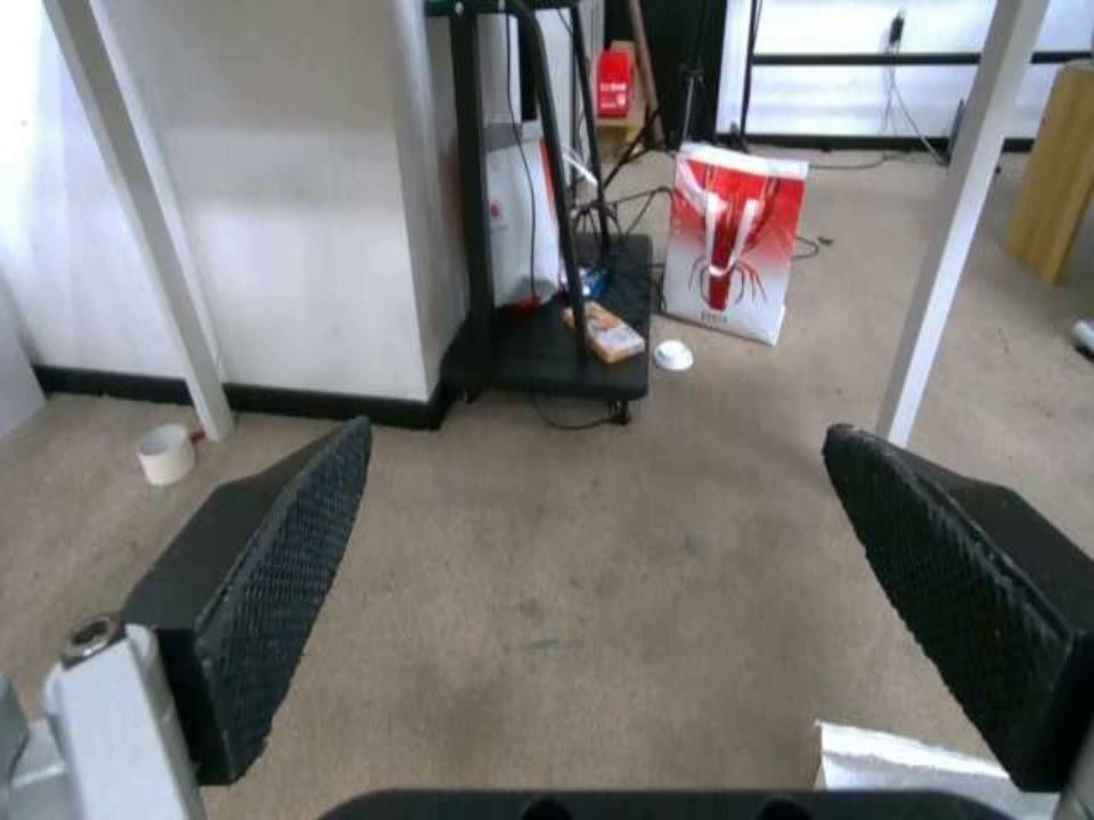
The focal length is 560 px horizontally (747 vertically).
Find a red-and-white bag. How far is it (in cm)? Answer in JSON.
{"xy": [731, 244], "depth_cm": 125.9}
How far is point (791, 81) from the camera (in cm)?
254.0
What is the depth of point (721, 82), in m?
2.604
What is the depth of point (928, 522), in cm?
8.8
